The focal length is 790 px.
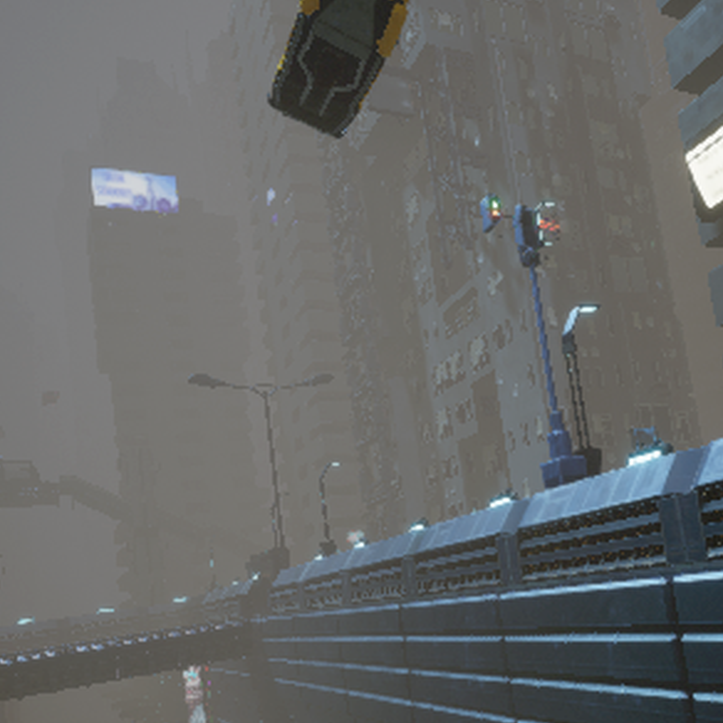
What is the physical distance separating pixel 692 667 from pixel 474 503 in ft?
127

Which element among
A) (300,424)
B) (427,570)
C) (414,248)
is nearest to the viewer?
(427,570)

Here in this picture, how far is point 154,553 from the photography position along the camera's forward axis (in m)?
84.0

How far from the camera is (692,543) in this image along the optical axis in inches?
476

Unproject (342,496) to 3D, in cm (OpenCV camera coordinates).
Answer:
(-138, 1289, 7497)

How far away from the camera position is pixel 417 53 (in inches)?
1910

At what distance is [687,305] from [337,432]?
118ft

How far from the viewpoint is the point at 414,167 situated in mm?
56638

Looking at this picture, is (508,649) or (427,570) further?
(427,570)

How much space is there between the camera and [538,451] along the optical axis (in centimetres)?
4140

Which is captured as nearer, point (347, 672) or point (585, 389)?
point (347, 672)

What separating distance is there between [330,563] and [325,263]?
53297mm

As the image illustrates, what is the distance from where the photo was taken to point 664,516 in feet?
41.8

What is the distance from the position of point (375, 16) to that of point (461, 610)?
12.9 m

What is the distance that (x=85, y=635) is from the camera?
229 feet

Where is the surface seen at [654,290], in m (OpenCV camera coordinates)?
(18.44, -4.41, 48.10)

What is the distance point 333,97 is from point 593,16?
132 feet

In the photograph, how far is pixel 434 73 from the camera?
49.9 metres

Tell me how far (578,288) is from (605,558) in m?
33.7

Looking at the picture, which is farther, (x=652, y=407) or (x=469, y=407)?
(x=469, y=407)

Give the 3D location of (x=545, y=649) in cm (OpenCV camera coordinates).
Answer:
(379, 600, 1543)

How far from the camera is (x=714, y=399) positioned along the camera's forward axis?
6947 centimetres

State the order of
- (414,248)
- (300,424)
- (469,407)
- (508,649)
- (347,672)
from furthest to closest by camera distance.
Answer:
1. (300,424)
2. (414,248)
3. (469,407)
4. (347,672)
5. (508,649)
